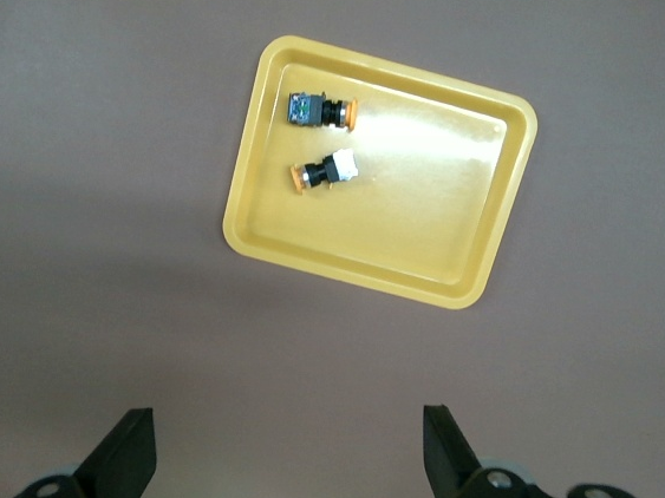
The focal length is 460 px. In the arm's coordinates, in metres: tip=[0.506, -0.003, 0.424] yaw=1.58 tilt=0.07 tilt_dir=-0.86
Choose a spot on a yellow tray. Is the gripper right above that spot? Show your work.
Yellow tray: at (412, 229)
Spot straight below the gripper: (325, 241)
Gap right in the picture ~ 0.111 m
Gap up in the picture ~ 0.014 m
Picture right, in the arm's axes = (cos(yaw), sin(yaw)) = (cos(1.58), sin(1.58)) = (-0.009, 1.000)
Picture up, in the arm's axes = (-sin(yaw), cos(yaw)) = (-1.000, -0.009)
Move = gap right * picture right + gap up * picture up = 0.111 * (-0.009, 1.000) + 0.014 * (-1.000, -0.009) = (-0.015, 0.111) m
Goal = tip + move = (0.506, -0.003) + (-0.015, 0.111) = (0.491, 0.108) m
Distance to move = sqrt((-0.015)**2 + 0.111**2) = 0.112 m
Lined up (within 0.02 m)? 0.112 >= 0.02, so no
